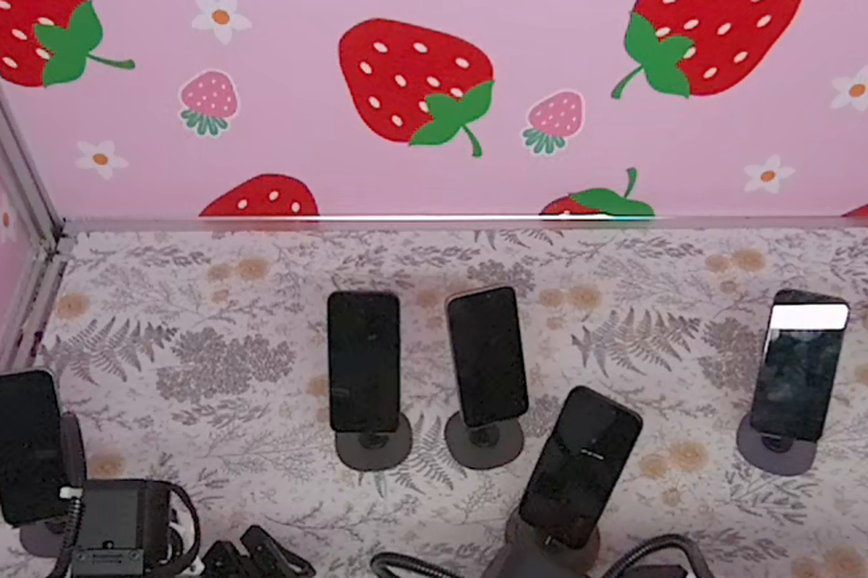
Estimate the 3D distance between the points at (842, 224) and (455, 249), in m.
0.50
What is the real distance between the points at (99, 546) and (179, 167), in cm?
63.4
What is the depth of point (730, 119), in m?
1.16
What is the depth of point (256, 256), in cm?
121.2
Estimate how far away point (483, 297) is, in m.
0.92
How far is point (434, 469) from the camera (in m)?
1.02
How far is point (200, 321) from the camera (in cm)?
114.1
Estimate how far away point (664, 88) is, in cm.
112.1
